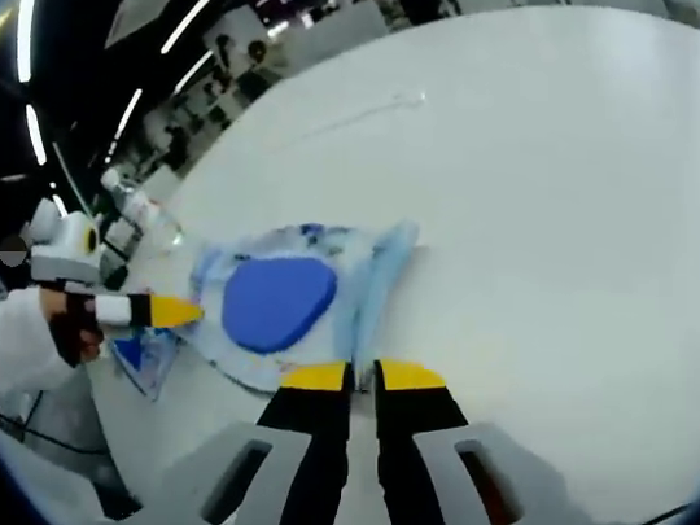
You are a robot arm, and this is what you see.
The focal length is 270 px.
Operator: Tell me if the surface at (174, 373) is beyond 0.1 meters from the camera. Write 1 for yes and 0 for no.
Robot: 1
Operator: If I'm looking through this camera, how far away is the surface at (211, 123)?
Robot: The surface at (211, 123) lies at roughly 374.5 centimeters from the camera.
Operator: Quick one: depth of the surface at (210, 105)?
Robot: In camera coordinates, the surface at (210, 105) has a depth of 349.9 centimeters.
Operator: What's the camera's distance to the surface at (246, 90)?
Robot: The surface at (246, 90) has a depth from the camera of 283.9 centimeters.
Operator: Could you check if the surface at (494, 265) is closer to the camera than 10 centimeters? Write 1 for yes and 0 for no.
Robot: 0
